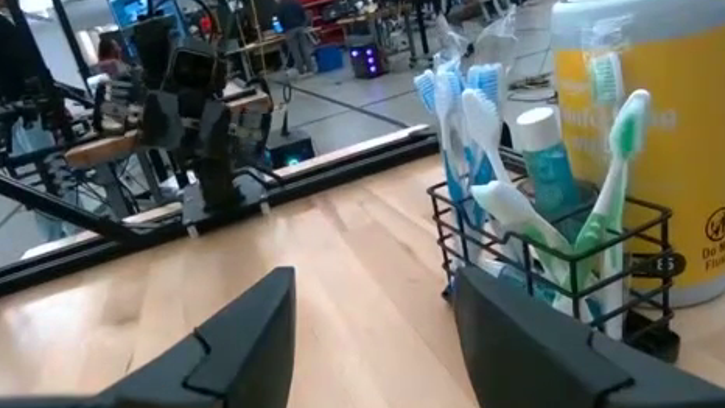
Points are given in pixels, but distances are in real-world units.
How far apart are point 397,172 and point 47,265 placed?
513 millimetres

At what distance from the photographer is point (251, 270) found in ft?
1.851

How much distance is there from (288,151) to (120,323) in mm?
2096

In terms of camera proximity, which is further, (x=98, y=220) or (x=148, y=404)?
(x=98, y=220)

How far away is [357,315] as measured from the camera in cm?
43.8

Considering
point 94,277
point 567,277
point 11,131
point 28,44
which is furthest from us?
point 11,131

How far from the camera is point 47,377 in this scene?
1.473ft

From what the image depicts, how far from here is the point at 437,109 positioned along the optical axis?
35.6 centimetres

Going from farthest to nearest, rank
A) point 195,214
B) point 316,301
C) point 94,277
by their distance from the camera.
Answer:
point 195,214 > point 94,277 > point 316,301

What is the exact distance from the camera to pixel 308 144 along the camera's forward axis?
8.716ft

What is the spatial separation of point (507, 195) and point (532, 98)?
400.5 cm

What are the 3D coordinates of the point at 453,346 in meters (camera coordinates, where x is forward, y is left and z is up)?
(0.374, -0.066, -0.104)

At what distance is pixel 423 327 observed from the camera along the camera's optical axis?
0.402 metres

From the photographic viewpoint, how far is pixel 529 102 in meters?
3.915

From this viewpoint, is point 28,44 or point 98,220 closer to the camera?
point 98,220

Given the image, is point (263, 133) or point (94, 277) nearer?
point (263, 133)

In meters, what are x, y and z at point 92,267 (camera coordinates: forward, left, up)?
(0.677, 0.375, -0.087)

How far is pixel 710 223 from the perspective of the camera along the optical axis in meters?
0.336

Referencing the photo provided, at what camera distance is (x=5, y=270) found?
691 millimetres

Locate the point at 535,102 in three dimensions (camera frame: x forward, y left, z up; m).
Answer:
(3.839, -1.288, 0.762)

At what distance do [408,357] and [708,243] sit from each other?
8.41 inches

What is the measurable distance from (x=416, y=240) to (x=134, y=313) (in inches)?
12.26

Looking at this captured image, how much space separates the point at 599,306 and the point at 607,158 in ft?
0.302
